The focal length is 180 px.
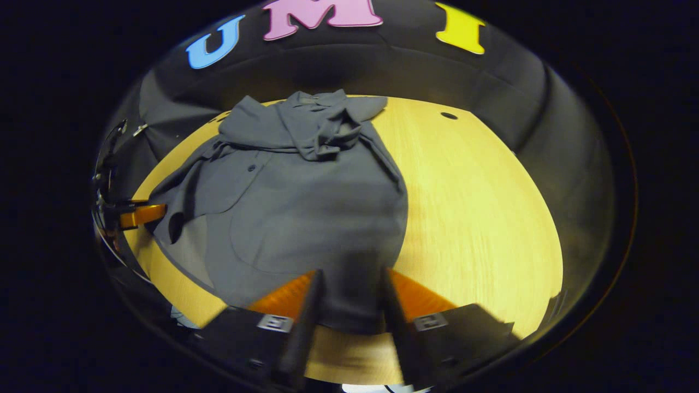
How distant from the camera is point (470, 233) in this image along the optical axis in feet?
0.506

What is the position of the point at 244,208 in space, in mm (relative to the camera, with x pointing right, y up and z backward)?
(-127, -10, -184)

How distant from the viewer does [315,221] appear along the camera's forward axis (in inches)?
6.70

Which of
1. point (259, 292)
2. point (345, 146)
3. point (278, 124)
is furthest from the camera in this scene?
point (278, 124)

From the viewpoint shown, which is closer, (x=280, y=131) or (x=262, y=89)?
(x=280, y=131)

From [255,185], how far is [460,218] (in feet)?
0.843

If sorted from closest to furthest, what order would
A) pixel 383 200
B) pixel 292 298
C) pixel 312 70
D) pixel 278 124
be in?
pixel 292 298 → pixel 383 200 → pixel 278 124 → pixel 312 70

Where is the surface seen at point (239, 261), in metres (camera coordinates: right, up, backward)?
(-0.111, -0.069, -0.140)

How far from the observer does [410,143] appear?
0.910 feet

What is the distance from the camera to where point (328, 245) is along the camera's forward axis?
15.4 centimetres

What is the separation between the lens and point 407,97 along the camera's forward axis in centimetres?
49.5

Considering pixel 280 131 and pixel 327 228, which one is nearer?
pixel 327 228

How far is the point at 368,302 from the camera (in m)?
0.119

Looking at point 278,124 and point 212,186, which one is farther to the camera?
point 278,124

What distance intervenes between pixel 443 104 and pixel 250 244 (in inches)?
28.20

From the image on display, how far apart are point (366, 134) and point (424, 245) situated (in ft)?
0.700

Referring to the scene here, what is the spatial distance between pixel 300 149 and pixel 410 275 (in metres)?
0.223

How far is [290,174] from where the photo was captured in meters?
0.219

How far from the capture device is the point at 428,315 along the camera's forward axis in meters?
0.061

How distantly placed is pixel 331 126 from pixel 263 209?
0.169 meters

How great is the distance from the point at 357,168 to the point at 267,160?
0.140m

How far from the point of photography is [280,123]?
29.3 centimetres

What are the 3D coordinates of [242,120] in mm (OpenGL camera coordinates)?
(-245, 208, -303)
